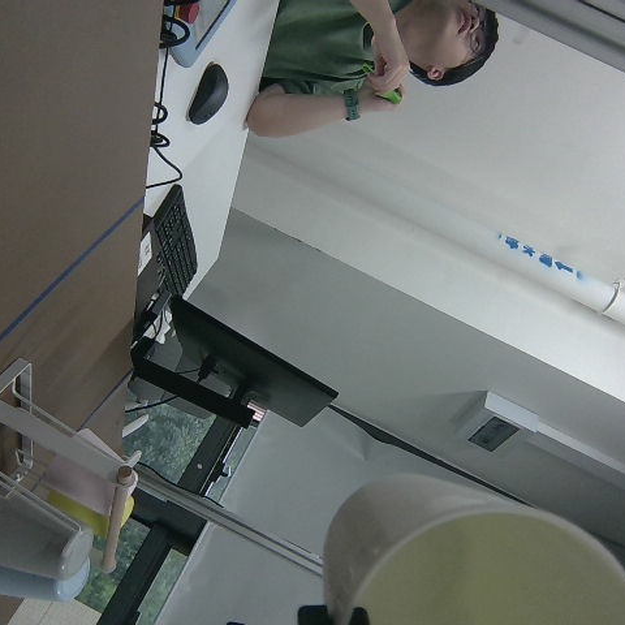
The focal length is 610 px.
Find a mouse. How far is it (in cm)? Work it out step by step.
Pixel: (212, 90)
Opposite edges: (195, 124), (222, 70)
Size in the image = sqrt((222 - 195)^2 + (124 - 70)^2) = 60 px
Actual size ≈ 10.2 cm
Depth = focal length * actual size / size in the image = 610 * 10.2 / 60 = 103.7 cm
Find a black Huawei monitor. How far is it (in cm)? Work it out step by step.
Pixel: (261, 378)
Opposite edges: (174, 329), (315, 413)
Size in the image = sqrt((315 - 174)^2 + (413 - 329)^2) = 164 px
Actual size ≈ 31.1 cm
Depth = focal length * actual size / size in the image = 610 * 31.1 / 164 = 115.7 cm
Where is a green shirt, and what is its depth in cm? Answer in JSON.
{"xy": [319, 46], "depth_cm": 136.0}
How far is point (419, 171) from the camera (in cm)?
277.5
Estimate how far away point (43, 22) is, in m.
0.431
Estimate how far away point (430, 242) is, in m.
2.581
